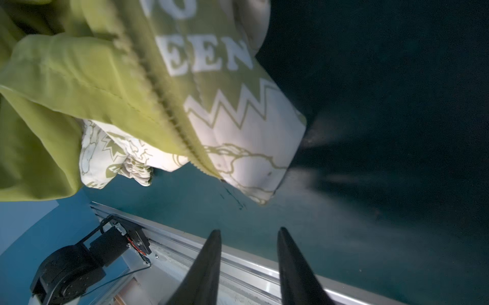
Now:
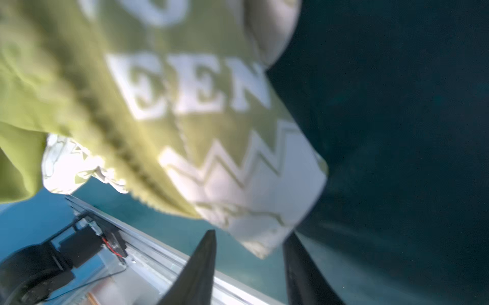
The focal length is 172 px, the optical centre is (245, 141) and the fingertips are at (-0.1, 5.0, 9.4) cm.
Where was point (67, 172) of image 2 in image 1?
[100, 167]
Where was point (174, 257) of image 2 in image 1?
[194, 244]
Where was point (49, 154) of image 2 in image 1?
[84, 154]
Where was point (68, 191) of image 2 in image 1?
[100, 185]
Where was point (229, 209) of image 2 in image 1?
[233, 152]
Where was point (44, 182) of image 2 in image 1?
[82, 178]
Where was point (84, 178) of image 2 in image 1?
[113, 172]
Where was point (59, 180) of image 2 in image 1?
[93, 175]
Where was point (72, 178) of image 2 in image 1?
[104, 173]
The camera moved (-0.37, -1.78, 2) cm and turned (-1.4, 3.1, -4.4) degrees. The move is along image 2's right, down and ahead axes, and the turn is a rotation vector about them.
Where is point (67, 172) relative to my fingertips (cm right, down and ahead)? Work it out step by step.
Same point in image 1: (100, 167)
Lens distortion: small
Without the rotation = (100, 167) rotated by (1.4, -3.1, 4.4) degrees = (82, 152)
Parallax in y = 152 - 172 = -20 px
Pixels from centre = 152 - 141 = 11 px
Depth = (focal length * move down - pixels from centre * move ahead) / parallax = (172 * (-1.78) - 11 * 2) / (-20) = (-306.16 - 22) / (-20) = -328.16 / (-20) = 16.4 cm
Right of the camera ~ -17.1 cm
Down from the camera ~ 2.8 cm
Offset = (right, down, depth) - fingertips = (-17.1, 2.8, 16.4) - (-0.1, 5.0, 9.4) = (-17.0, -2.2, 7.0) cm
If I closed now, would that point be between the fingertips? no
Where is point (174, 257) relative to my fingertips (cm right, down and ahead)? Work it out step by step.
Same point in image 1: (194, 244)
Lens distortion: small
Without the rotation = (194, 244) rotated by (1.4, -3.1, 4.4) degrees = (177, 236)
Parallax in y = 236 - 257 = -21 px
Pixels from centre = 236 - 141 = 95 px
Depth = (focal length * move down - pixels from centre * move ahead) / parallax = (172 * (-1.78) - 95 * 2) / (-21) = (-306.16 - 190) / (-21) = -496.16 / (-21) = 23.6 cm
Right of the camera ~ -9.8 cm
Down from the camera ~ 15.0 cm
Offset = (right, down, depth) - fingertips = (-9.8, 15.0, 23.6) - (-0.1, 5.0, 9.4) = (-9.7, 10.0, 14.2) cm
If I closed now, would that point be between the fingertips? no
